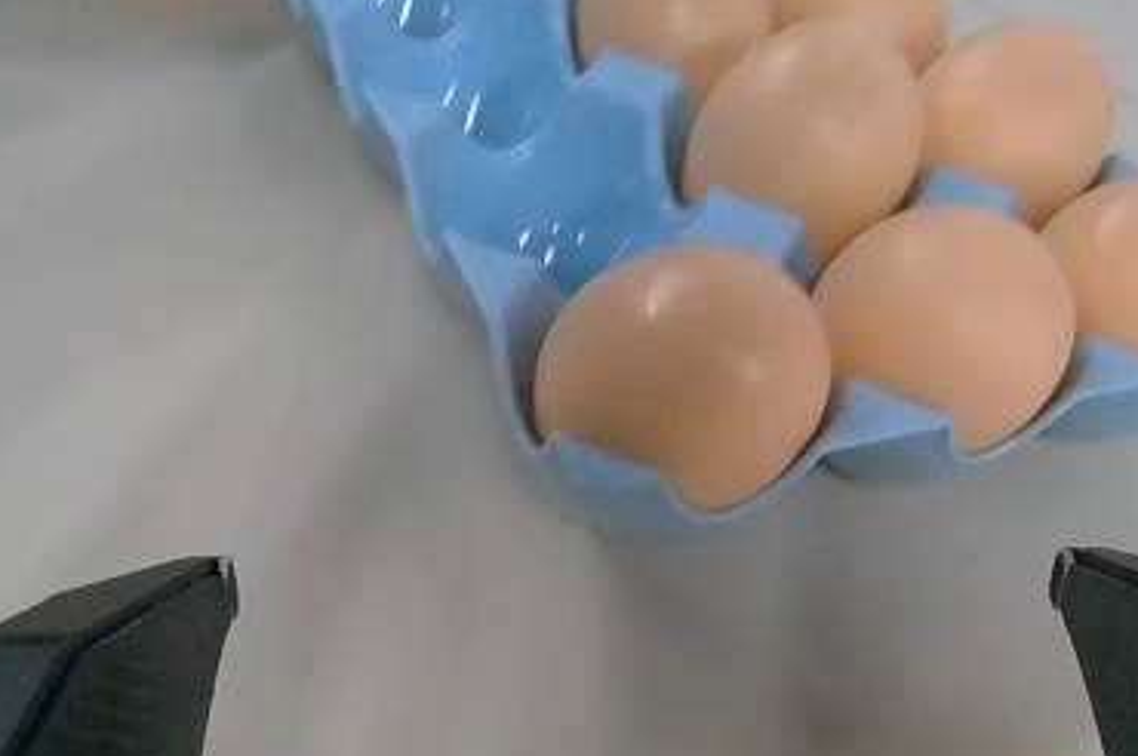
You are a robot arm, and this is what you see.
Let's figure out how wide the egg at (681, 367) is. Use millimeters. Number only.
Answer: 41
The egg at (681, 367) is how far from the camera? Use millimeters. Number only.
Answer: 172
